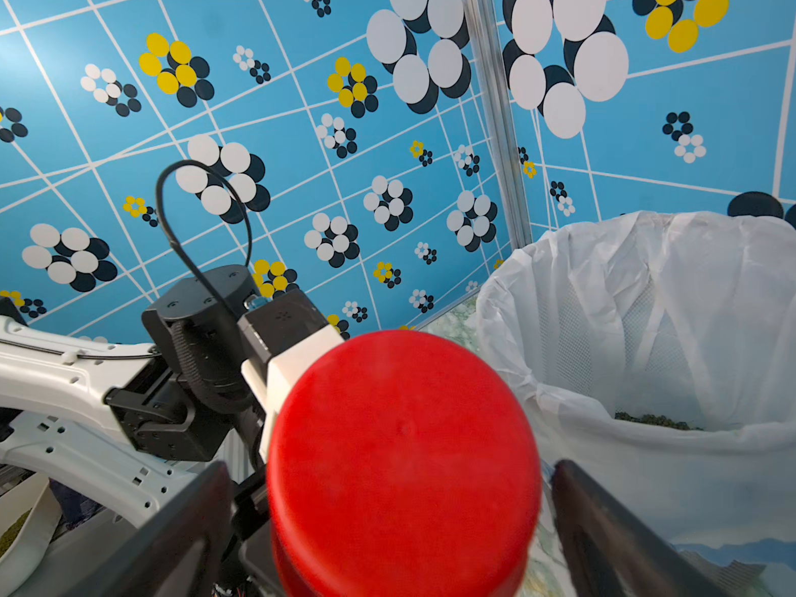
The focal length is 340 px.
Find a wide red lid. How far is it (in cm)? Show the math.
Location: (403, 463)
Edge pixels: (268, 463), (539, 463)
Size in the image = 539 - 268 = 271 px
Actual size: about 5.8 cm
Depth = focal length * actual size / size in the image = 340 * 5.8 / 271 = 7.3 cm
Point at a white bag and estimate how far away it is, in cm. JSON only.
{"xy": [666, 331], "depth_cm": 34.7}
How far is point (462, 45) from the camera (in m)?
0.65
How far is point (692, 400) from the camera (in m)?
0.36
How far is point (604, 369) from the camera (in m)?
0.41
